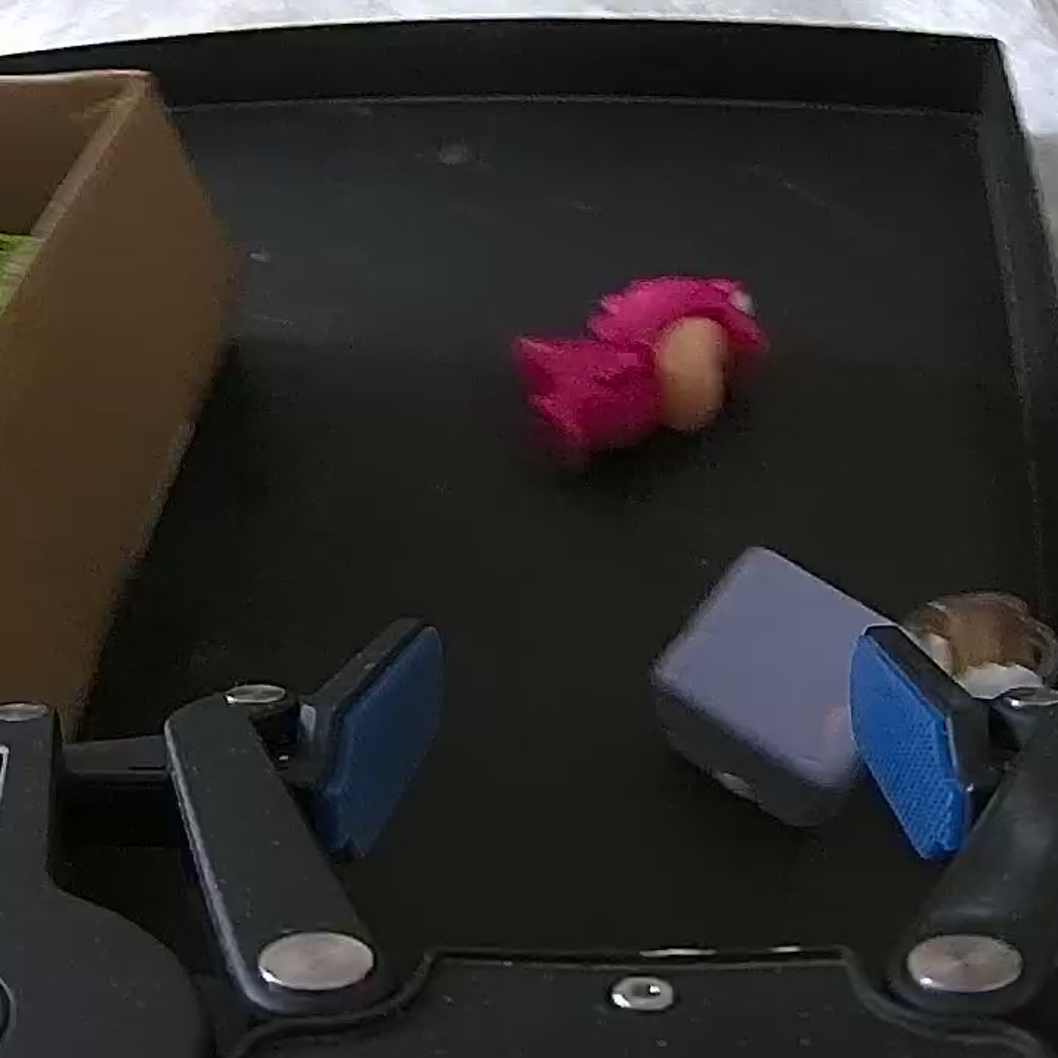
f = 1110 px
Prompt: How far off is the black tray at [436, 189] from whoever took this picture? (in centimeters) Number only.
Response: 33

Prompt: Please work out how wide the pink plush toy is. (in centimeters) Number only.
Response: 3

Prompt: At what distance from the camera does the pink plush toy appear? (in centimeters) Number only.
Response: 25

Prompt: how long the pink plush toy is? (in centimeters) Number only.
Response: 5

